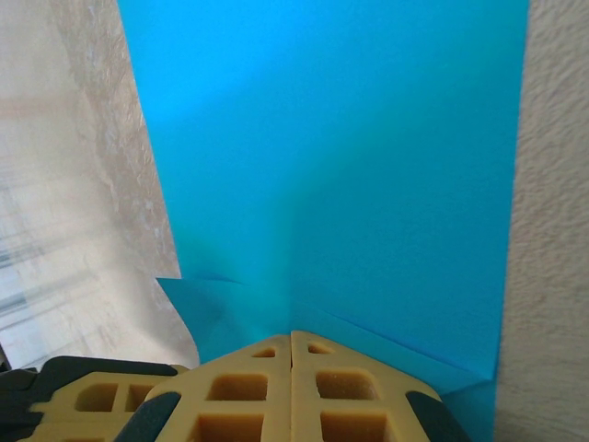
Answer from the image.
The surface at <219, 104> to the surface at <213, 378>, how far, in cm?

My estimate is 6.1 cm.

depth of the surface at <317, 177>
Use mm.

72 mm or so.

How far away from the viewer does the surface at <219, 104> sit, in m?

The surface at <219, 104> sits about 0.087 m away.

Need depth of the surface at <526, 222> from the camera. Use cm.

Close to 4.9 cm.

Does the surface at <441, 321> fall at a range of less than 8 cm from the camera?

Yes.

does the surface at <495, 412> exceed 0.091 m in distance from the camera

No.

